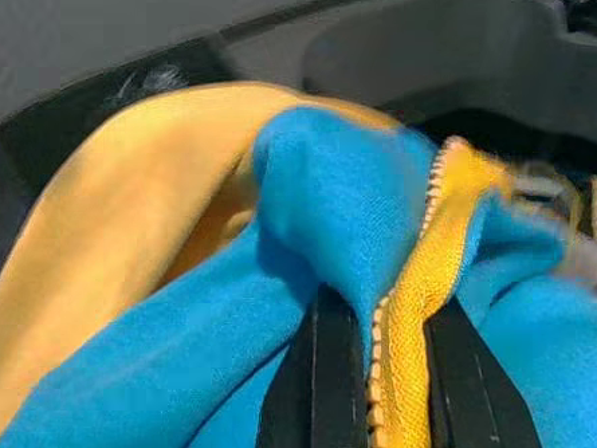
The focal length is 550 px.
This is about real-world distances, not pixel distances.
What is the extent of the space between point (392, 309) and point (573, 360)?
0.04 metres

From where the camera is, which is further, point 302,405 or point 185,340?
point 185,340

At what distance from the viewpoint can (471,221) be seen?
98mm

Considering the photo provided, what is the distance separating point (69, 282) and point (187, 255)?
0.098 feet

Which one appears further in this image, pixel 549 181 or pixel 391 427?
pixel 549 181

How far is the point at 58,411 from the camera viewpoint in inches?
3.88

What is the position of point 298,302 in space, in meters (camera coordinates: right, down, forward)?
(0.000, 0.015, 0.102)

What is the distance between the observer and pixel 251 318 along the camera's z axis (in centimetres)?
10.4

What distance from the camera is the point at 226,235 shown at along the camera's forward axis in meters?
0.13

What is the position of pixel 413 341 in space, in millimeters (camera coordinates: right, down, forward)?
(17, 17, 78)

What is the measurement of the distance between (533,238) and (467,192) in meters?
0.03

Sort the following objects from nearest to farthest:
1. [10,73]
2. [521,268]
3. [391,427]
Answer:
[391,427]
[521,268]
[10,73]

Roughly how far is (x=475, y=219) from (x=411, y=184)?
14 mm

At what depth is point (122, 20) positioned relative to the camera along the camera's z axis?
384 mm

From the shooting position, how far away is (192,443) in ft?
0.33

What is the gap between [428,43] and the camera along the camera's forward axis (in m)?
0.34

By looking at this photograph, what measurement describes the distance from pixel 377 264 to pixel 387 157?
0.085 ft

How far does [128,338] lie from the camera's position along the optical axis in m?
0.11

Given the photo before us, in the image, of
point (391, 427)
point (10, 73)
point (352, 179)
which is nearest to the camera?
point (391, 427)

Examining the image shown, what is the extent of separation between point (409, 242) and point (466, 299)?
0.03m

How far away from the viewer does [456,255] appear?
9.0 centimetres

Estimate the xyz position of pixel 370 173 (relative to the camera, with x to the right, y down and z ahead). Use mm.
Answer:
(13, -9, 97)
